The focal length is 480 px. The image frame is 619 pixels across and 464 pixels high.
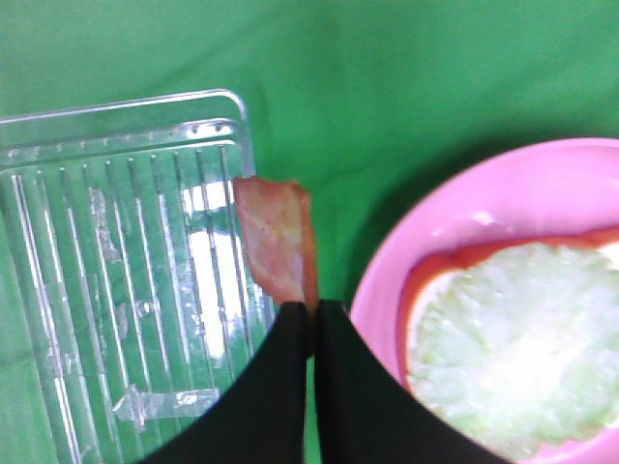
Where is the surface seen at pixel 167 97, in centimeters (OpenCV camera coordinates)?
(-6.7, -5.5, 23.0)

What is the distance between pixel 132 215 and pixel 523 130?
0.200m

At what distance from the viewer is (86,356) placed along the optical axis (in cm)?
24.8

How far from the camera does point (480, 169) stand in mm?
212

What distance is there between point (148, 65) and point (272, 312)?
137 mm

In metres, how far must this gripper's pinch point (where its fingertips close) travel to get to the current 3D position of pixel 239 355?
0.144

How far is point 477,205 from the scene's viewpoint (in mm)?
236

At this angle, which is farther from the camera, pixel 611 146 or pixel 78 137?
pixel 78 137

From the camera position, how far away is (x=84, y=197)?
0.236 metres

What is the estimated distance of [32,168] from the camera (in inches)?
9.15

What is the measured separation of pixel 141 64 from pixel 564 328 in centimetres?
23.7

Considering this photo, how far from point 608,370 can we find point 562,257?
64 mm

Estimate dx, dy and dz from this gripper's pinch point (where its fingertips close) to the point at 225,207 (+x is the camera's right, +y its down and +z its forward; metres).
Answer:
(-0.041, -0.034, 0.119)

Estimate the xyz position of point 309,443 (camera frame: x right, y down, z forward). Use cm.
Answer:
(0.1, 12.8, 26.5)

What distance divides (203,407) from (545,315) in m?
0.179

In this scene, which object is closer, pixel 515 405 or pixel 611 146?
pixel 611 146

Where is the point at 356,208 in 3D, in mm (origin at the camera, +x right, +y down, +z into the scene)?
(25, -1, 244)

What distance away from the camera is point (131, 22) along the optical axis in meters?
0.225

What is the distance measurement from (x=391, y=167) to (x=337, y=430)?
0.183 metres

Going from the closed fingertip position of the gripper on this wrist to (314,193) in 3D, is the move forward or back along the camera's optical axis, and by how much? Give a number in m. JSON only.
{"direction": "forward", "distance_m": 0.121}

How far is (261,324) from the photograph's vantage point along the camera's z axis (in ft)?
0.823

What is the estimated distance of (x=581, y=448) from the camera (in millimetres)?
269

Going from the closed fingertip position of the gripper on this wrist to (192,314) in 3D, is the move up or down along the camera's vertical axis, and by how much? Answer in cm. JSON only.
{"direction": "down", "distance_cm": 2.2}

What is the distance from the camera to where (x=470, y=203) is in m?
0.234
